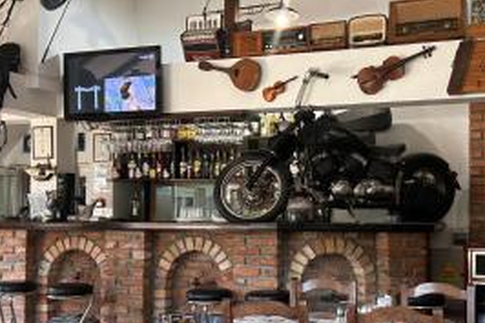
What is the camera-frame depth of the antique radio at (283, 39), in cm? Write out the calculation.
Edge pixels: (263, 43), (309, 37)
Real size parallel to the image plane: about 37.4 cm
Apparent size = sqrt((309 - 263)^2 + (43 - 37)^2) = 46 px
Focal length: about 690 px
Depth = focal length * real size / apparent size = 690 * 37.4 / 46 = 561.0 cm
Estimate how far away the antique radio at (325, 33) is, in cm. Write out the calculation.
Edge pixels: (308, 35), (347, 35)
Real size parallel to the image plane: about 31.6 cm
Apparent size = 347 - 308 = 39 px
Depth = focal length * real size / apparent size = 690 * 31.6 / 39 = 559.1 cm
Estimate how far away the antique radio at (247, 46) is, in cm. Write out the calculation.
Edge pixels: (231, 44), (263, 44)
Real size parallel to the image plane: about 26.3 cm
Apparent size = 263 - 231 = 32 px
Depth = focal length * real size / apparent size = 690 * 26.3 / 32 = 567.1 cm
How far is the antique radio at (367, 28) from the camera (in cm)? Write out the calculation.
Edge pixels: (347, 30), (387, 30)
Real size parallel to the image plane: about 31.4 cm
Apparent size = 387 - 347 = 40 px
Depth = focal length * real size / apparent size = 690 * 31.4 / 40 = 541.6 cm
